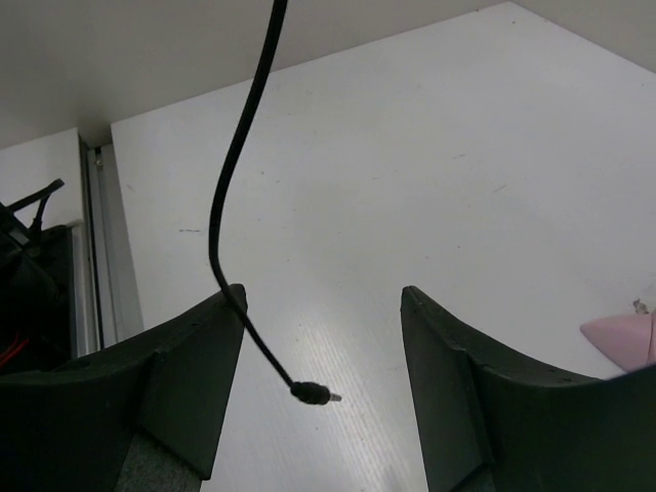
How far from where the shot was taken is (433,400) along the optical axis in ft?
0.322

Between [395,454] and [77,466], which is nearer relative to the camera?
[77,466]

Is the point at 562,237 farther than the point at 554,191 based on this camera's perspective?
No

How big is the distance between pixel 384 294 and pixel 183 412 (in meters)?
0.279

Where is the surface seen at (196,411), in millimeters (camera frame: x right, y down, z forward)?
(-34, 41, 97)

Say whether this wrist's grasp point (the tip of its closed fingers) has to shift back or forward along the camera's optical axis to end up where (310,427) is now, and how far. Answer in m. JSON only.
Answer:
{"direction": "forward", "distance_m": 0.145}

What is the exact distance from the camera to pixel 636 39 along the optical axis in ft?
1.779

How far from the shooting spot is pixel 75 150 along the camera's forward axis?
1.709 feet

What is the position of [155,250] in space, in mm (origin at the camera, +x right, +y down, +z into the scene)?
(-187, 8, 414)

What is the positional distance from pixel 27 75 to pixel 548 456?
2.067ft

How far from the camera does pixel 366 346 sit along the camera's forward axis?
0.329 m

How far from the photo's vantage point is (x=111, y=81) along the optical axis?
52.5 centimetres

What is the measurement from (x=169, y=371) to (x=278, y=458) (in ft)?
0.778

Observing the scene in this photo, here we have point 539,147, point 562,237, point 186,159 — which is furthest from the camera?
point 186,159

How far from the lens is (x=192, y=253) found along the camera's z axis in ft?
1.336

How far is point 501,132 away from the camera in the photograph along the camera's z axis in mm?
484

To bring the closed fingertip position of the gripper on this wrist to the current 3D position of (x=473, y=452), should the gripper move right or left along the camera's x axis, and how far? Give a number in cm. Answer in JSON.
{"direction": "right", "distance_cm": 3.0}

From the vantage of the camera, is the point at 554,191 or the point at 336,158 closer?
the point at 554,191

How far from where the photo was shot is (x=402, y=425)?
290 millimetres

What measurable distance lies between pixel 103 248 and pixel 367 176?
0.300 meters

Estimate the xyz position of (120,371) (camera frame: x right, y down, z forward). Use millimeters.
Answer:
(-37, 22, 69)

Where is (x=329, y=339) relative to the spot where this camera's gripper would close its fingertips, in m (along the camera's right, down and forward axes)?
(0.000, 0.062, 0.187)

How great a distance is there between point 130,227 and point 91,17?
0.254 meters

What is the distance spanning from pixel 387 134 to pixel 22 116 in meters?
0.469

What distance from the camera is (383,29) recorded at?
25.34 inches

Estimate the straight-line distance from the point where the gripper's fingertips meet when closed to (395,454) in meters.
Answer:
0.188

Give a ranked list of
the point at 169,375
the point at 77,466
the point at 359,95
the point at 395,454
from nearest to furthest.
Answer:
the point at 77,466
the point at 169,375
the point at 395,454
the point at 359,95
